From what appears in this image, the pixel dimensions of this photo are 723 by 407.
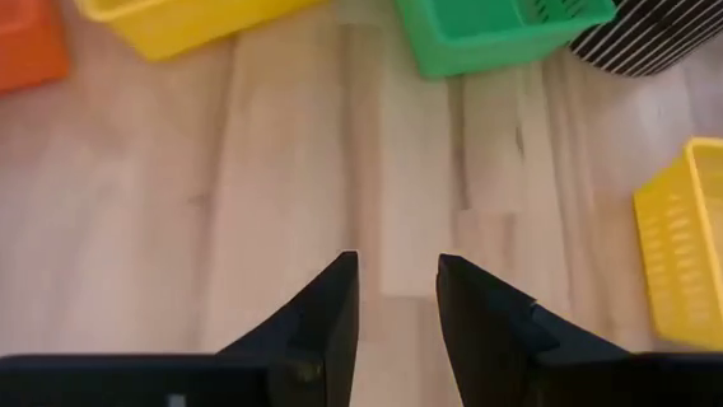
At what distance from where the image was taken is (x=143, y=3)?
0.641ft

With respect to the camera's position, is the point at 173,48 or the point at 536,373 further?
the point at 173,48

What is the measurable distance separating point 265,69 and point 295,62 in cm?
1.9

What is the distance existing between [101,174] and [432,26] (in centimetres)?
19.6

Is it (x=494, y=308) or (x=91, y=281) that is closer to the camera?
(x=494, y=308)

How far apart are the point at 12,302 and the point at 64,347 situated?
35 mm

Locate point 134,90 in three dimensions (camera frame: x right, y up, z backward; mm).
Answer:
(-133, 66, -242)

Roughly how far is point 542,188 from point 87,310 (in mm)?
260

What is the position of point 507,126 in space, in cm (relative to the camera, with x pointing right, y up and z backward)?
(9.3, 4.9, -26.2)

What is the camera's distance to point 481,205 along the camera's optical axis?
246 millimetres

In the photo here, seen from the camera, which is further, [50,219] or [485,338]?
[50,219]

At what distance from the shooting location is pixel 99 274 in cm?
21.3

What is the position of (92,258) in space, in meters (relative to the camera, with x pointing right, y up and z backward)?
(-0.139, -0.028, -0.215)

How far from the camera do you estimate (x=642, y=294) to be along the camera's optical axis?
0.242 metres

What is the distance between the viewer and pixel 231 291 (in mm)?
218

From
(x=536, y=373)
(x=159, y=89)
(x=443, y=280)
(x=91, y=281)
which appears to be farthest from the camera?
(x=159, y=89)

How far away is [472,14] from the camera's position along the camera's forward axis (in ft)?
0.916

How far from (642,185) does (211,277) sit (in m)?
0.265

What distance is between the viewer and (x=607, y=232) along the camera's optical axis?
250 mm

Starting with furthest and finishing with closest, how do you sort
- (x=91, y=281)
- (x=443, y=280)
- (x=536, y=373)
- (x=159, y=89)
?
(x=159, y=89)
(x=91, y=281)
(x=443, y=280)
(x=536, y=373)

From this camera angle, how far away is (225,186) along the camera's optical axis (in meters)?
0.232

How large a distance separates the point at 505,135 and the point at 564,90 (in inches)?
2.23

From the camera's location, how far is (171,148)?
0.235 metres
